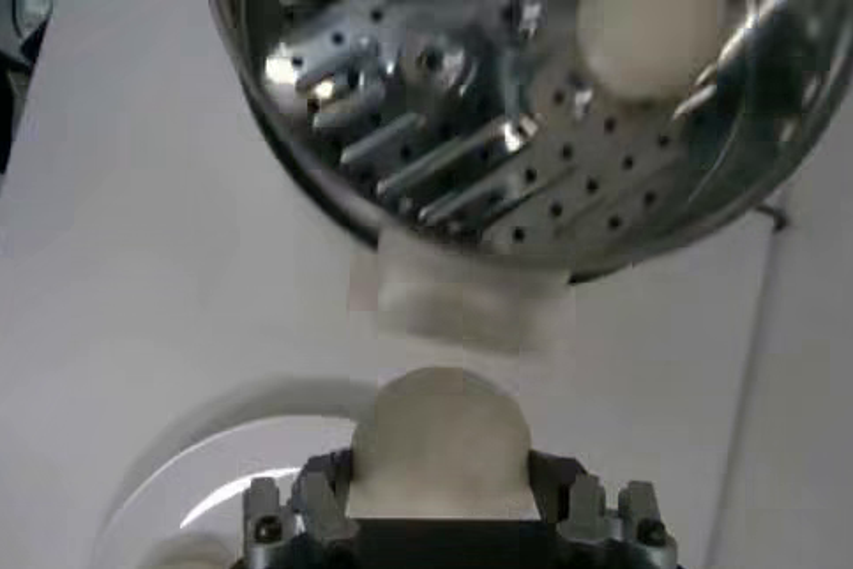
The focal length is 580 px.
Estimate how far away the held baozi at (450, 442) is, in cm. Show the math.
Physical size ≈ 7.4 cm
Edges: (352, 442), (530, 442)
Size in pixels = 530 - 352 = 178 px
Depth = focal length · physical size / size in pixels = 580 · 7.4 / 178 = 24.1 cm
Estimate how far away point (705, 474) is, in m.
0.469
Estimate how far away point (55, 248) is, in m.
0.429
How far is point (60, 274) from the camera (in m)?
0.429
